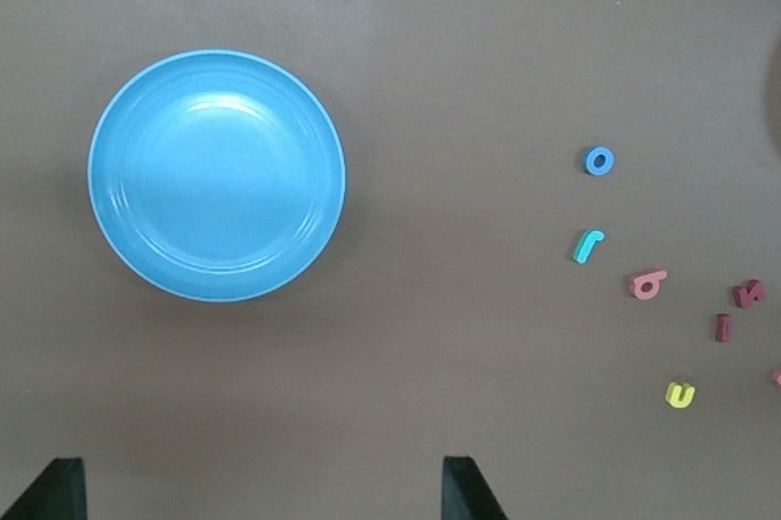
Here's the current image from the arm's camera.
approach-axis distance from fingertips to the blue plate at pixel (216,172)	32.9 cm.
wrist frame vert delta from the tool axis to the blue plate	8.8 cm up.
lateral correction for the blue plate	Left.
